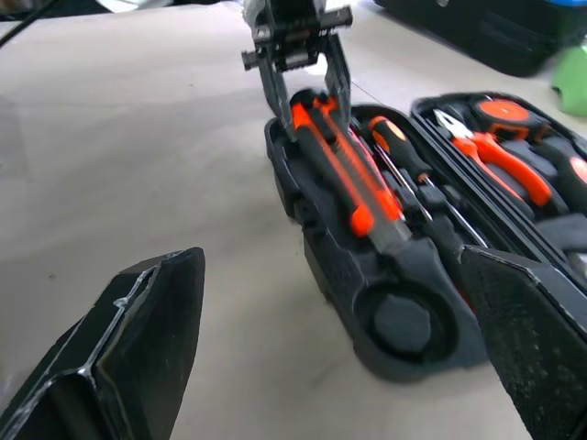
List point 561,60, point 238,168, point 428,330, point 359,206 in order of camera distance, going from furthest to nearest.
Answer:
point 561,60 > point 238,168 > point 359,206 > point 428,330

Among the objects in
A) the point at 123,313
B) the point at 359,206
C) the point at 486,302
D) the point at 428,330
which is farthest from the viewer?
the point at 359,206

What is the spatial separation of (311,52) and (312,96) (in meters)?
0.03

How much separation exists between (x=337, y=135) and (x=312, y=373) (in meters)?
0.17

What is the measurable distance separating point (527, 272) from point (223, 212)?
0.22 m

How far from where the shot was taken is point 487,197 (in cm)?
27.0

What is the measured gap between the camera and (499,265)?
0.08 m

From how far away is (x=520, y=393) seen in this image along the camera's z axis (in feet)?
0.24

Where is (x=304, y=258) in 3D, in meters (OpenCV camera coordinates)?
(0.011, 0.026, 0.246)

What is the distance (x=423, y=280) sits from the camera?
219 millimetres

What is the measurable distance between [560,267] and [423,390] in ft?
0.41

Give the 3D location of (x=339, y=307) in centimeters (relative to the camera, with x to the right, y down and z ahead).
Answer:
(3.0, 5.0, 20.8)

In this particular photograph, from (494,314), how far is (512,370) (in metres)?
0.01

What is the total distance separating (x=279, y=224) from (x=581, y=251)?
20.9 cm

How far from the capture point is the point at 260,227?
0.863ft

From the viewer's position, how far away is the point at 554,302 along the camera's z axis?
6.5 cm

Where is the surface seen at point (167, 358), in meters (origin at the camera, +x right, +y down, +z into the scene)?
(-0.024, 0.028, 0.073)

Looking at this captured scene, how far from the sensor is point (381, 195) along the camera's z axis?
24.4cm

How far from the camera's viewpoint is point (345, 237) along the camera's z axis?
9.75 inches

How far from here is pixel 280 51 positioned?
0.27 meters

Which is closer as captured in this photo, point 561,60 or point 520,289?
point 520,289

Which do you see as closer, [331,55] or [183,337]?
[183,337]

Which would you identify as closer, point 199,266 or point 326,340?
point 199,266
